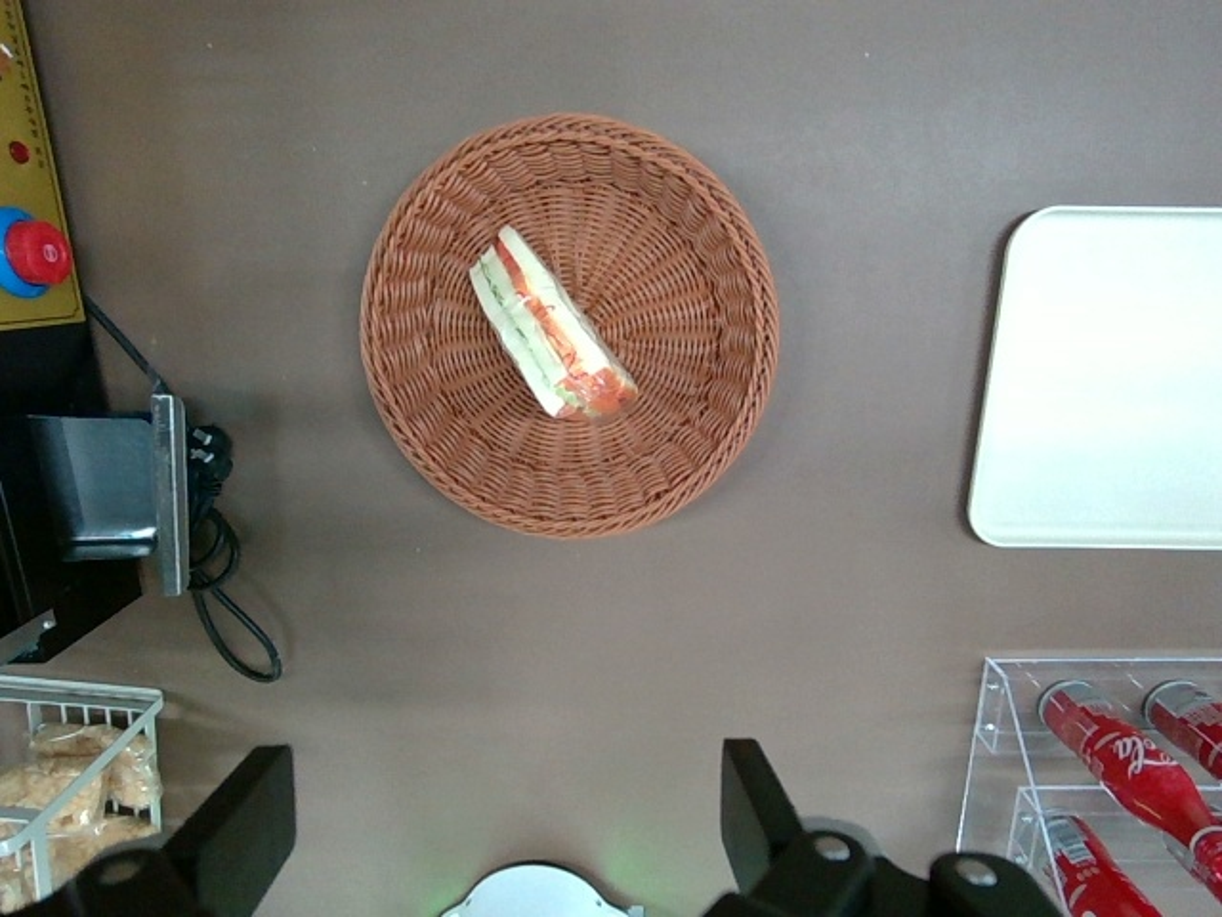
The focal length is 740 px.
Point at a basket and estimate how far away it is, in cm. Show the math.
Location: (678, 251)
Endpoints: (568, 115), (568, 537)
Size in the image = 537 − 115 = 422 px
True size ≈ 29.4 cm
Distance from the camera = focal length × true size ÷ size in the image = 740 × 29.4 ÷ 422 = 51.6 cm
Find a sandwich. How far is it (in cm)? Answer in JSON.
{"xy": [550, 348], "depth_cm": 46.8}
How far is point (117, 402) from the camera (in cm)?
58.7
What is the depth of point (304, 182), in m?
0.541
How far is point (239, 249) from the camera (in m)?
0.554
